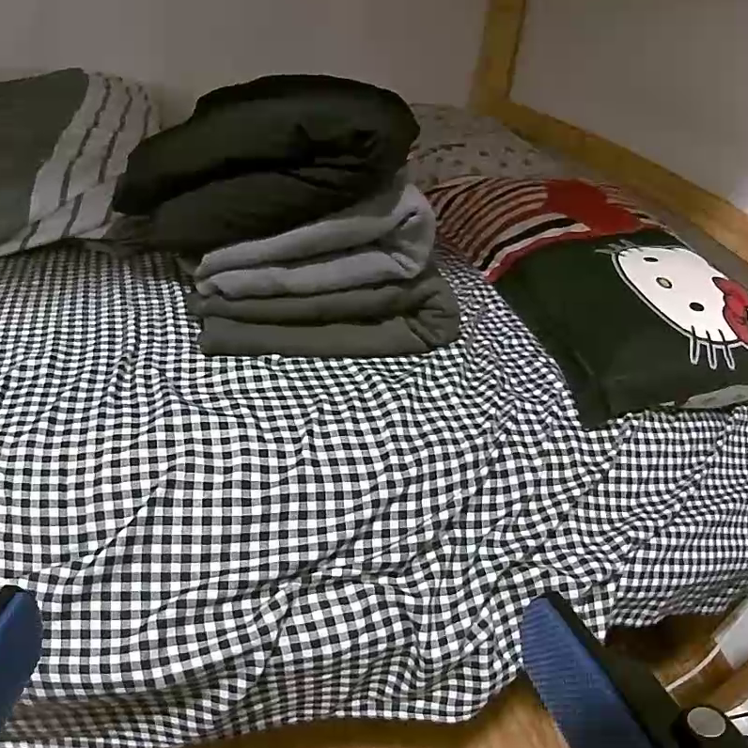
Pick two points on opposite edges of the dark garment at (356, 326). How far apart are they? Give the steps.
Real size ≈ 27.3 cm
Edges: (210, 355), (457, 307)
Apparent size = sqrt((457 - 210)^2 + (355 - 307)^2) = 252 px
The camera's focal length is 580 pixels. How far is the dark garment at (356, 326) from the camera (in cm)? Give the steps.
Depth = focal length * real size / apparent size = 580 * 27.3 / 252 = 62.8 cm
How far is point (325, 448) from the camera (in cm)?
50.7
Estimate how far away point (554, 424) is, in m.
0.562
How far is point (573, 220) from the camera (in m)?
0.800
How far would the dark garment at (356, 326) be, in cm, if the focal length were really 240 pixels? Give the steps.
Depth = focal length * real size / apparent size = 240 * 27.3 / 252 = 26.0 cm
